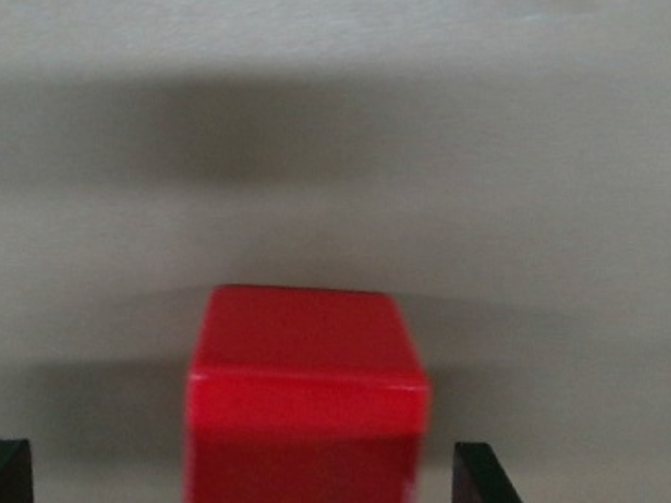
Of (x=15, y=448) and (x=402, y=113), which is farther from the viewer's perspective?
(x=402, y=113)

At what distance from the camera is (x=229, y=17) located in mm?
171

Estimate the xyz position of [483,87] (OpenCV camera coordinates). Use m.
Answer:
(0.038, -0.042, 0.181)

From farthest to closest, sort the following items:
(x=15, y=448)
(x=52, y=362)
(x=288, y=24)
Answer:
1. (x=52, y=362)
2. (x=288, y=24)
3. (x=15, y=448)

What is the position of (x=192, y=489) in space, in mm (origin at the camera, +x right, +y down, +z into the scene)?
(-31, 50, 155)

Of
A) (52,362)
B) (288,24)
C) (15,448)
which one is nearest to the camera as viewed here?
(15,448)

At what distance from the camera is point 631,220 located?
0.195m

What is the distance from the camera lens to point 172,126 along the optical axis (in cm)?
17.8

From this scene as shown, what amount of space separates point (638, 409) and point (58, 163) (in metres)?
0.174

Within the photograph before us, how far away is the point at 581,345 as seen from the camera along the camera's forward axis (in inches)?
8.07

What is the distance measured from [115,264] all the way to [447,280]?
89mm

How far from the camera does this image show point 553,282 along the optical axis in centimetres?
19.9

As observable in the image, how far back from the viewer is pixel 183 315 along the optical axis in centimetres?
19.3

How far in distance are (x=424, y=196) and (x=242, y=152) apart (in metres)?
0.049

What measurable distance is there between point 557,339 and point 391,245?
0.054m

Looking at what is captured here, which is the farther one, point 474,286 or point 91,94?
point 474,286

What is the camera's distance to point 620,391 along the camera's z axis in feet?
0.689

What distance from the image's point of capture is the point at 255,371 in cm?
15.0

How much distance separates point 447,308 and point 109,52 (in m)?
0.111

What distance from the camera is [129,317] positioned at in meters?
0.192

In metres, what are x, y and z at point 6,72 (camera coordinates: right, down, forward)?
(-0.082, -0.045, 0.170)

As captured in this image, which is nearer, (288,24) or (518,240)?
(288,24)

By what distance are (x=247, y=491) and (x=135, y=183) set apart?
0.263ft
